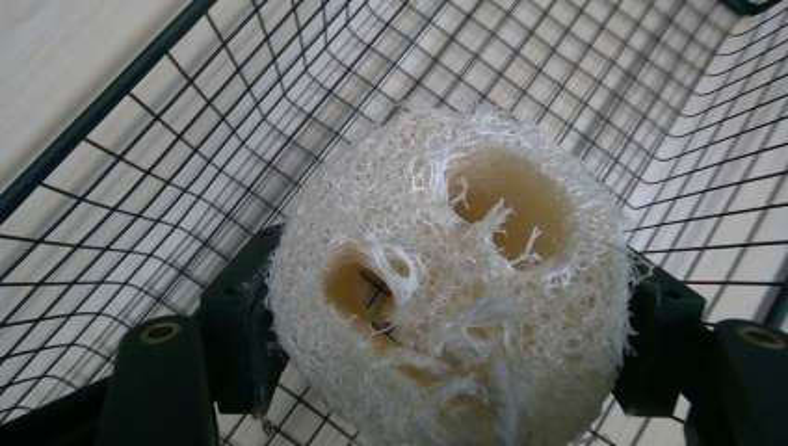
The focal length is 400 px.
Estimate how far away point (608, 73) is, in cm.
18.9
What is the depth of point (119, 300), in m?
0.149
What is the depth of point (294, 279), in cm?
5.5
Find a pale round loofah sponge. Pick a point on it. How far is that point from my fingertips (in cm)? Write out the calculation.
Where the fingertips would meet: at (430, 246), depth ~ 11.2 cm
Pale round loofah sponge: at (450, 277), depth ~ 5.4 cm
Forward = object depth - fingertip depth = 5.4 - 11.2 = -5.8 cm
Right of the fingertips ~ -0.3 cm
Down from the fingertips ~ 0.1 cm
Distance = sqrt(forward**2 + right**2 + down**2) = sqrt((-5.8)**2 + (-0.3)**2 + 0.1**2) = 5.8 cm
